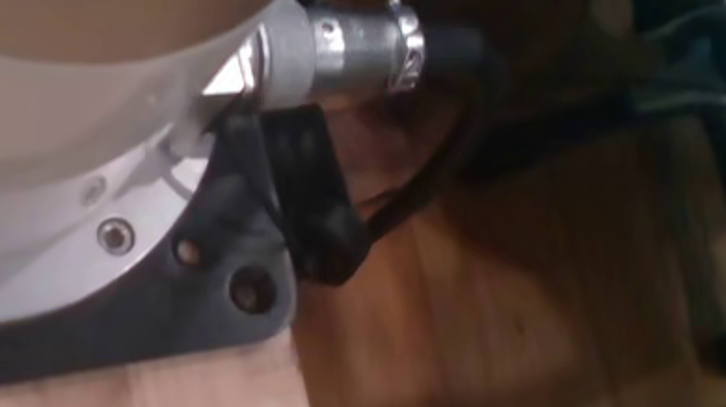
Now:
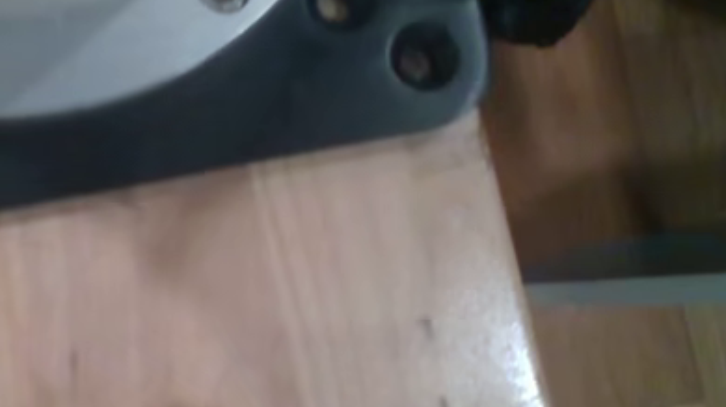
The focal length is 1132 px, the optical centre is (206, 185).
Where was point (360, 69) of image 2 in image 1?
[208, 297]
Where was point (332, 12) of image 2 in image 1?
[188, 255]
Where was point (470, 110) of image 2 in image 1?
[284, 328]
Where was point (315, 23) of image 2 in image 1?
[177, 264]
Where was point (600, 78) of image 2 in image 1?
[407, 313]
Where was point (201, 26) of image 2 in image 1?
[99, 264]
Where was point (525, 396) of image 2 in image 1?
out of view
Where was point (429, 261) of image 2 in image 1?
out of view
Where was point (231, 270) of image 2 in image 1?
out of view
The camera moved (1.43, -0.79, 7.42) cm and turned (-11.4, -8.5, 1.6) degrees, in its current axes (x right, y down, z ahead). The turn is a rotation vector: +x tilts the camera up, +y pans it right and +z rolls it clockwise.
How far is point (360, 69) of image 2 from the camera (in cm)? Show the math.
Match in image 1: (208, 297)
Lens distortion: small
Without the rotation = (208, 297) rotated by (11.4, 8.5, -1.6) degrees = (378, 68)
Shift in x = 378 - 360 = 18 px
Pixels from centre = 378 - 206 = 172 px
Depth = (focal length · move right - pixels from centre · move ahead) / shift = (1132 · 1.43 - 172 · 7.42) / 18 = (1618.76 - 1276.24) / 18 = 342.52 / 18 = 19.0 cm
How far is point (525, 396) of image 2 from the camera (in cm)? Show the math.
Match in image 1: out of view, so can't triangulate
Depth by eye ≈ 19.6 cm
